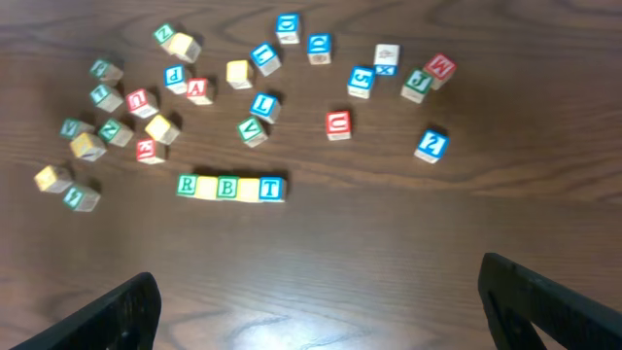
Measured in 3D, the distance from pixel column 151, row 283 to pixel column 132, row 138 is 483 mm.
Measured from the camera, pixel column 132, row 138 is 506 mm away.
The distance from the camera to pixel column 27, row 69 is 571 mm.
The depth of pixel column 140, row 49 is 535 mm.
